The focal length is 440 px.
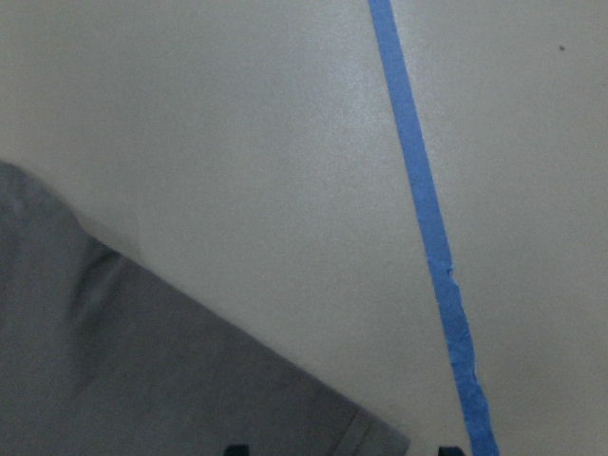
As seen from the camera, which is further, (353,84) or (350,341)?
(353,84)

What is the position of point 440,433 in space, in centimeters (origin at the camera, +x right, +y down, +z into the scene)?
(5.1, 7.9, 16.7)

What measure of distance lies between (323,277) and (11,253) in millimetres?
141

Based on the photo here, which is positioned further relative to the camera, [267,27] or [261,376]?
[267,27]

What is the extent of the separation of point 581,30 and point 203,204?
0.191 meters

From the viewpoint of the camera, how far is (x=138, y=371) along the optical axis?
0.180 meters

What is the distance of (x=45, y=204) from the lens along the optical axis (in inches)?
7.92

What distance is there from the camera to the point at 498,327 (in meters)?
0.174

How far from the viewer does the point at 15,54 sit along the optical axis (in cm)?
22.3

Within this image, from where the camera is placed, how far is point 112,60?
0.218 m

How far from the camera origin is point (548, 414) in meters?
0.166

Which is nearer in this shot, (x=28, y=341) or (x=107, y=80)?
(x=28, y=341)

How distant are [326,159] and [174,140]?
7.2cm

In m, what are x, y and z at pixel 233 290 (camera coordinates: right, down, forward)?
(-0.031, 0.027, 0.186)

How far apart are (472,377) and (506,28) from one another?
158mm

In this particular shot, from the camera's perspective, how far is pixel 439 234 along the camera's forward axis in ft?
0.606

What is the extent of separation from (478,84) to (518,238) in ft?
0.238

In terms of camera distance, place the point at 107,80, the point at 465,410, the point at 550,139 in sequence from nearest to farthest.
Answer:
1. the point at 465,410
2. the point at 550,139
3. the point at 107,80

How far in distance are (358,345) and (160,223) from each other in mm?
101

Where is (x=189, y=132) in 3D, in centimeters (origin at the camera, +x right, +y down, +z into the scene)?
(-5.4, -4.4, 20.5)

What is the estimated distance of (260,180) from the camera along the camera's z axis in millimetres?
197

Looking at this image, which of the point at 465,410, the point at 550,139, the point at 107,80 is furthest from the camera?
the point at 107,80

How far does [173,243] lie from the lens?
19.3 cm
